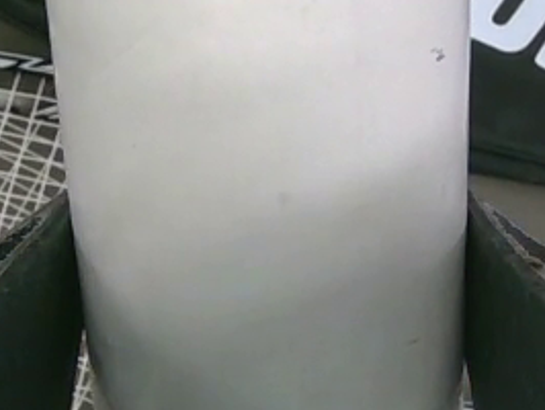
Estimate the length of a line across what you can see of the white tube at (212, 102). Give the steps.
Actual size ~ 5.7 cm
Opposite edges: (60, 102), (466, 102)
Size in pixels = 466 - 60 = 406 px
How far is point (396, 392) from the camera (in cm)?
11.3
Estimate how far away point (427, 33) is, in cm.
10.4
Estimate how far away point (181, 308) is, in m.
0.107
